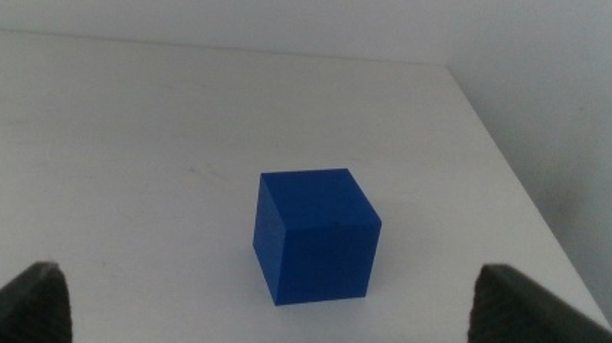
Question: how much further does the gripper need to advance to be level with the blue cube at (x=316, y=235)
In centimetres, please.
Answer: 18.8 centimetres.

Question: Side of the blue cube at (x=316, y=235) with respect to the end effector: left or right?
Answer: Right.

